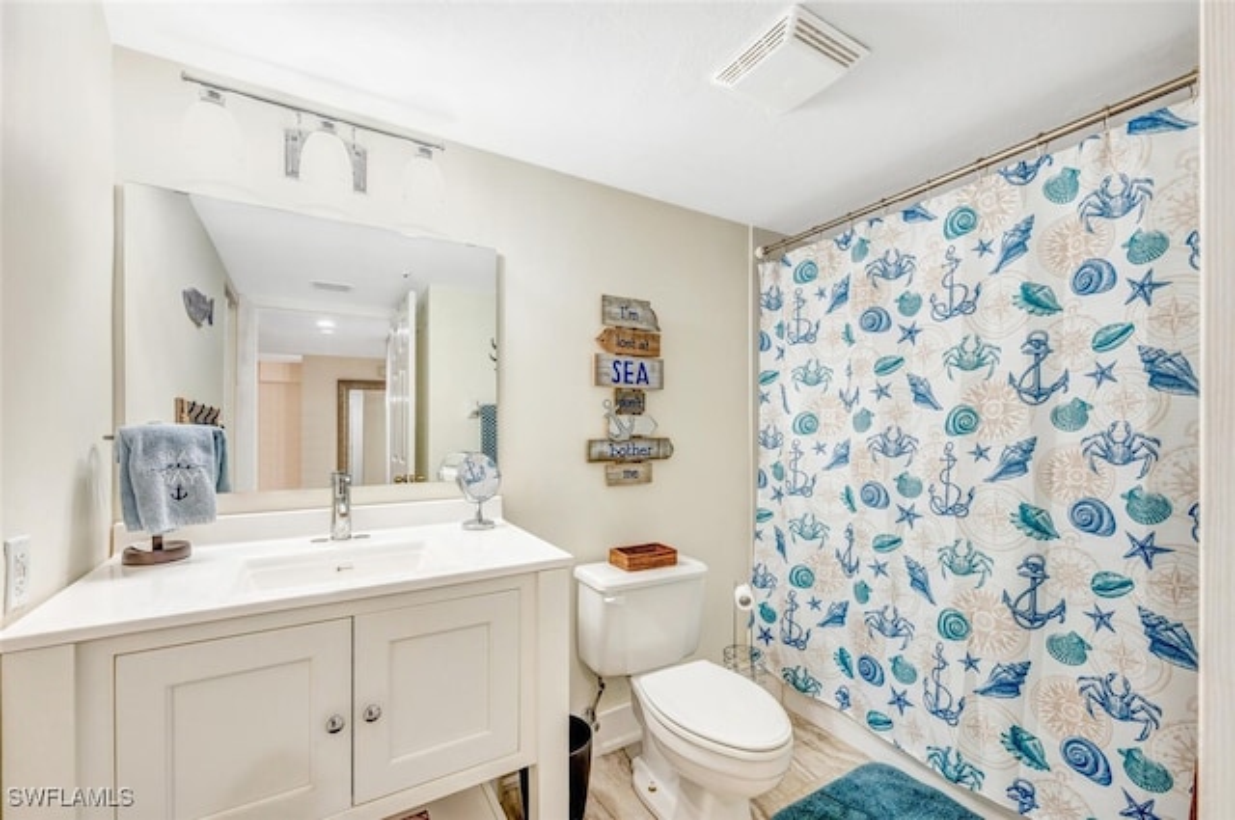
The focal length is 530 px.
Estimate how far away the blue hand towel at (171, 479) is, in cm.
122.5
